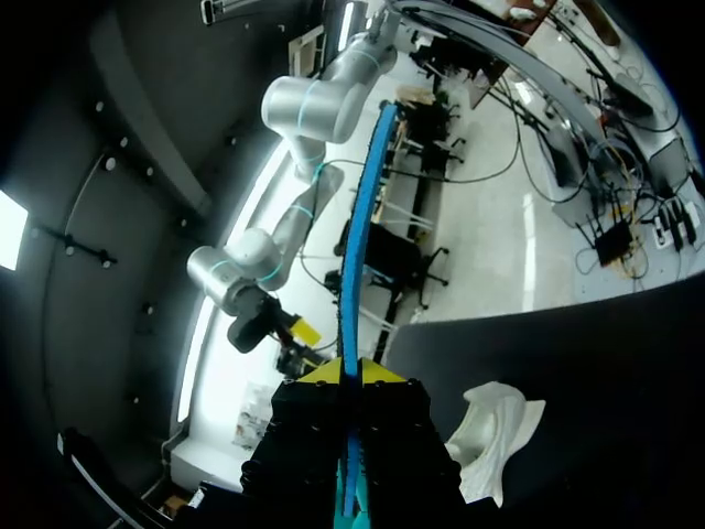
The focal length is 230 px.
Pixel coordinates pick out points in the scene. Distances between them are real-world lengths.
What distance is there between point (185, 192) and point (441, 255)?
9.798ft

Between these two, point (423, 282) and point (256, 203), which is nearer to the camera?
point (423, 282)

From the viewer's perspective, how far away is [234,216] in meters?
2.749

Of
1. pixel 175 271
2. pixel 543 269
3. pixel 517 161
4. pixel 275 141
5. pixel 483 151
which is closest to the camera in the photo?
pixel 543 269

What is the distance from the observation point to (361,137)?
3864 mm

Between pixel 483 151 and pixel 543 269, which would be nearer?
pixel 543 269

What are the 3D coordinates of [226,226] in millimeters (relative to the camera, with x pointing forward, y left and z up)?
(2860, 1762, 616)

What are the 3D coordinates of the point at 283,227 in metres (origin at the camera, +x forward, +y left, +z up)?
(0.640, 0.199, 0.124)

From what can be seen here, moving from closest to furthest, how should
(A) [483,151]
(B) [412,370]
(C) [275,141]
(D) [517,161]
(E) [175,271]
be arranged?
(B) [412,370] < (D) [517,161] < (A) [483,151] < (E) [175,271] < (C) [275,141]

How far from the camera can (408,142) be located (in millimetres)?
3272

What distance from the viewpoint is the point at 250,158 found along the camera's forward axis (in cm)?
310.3

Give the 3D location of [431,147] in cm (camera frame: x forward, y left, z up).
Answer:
(272.1, -106.4, 168.1)

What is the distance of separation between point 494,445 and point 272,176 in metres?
4.040

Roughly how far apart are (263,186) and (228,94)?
159.9 centimetres

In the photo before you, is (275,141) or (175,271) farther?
(275,141)

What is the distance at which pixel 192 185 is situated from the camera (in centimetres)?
209.5

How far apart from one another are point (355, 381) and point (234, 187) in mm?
3619

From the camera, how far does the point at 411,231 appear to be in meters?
3.568

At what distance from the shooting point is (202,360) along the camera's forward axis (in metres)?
2.735

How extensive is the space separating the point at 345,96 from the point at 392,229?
3.119m

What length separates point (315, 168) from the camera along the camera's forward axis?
2.181ft

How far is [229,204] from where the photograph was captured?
2933 mm

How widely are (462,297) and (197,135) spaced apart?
11.730 ft
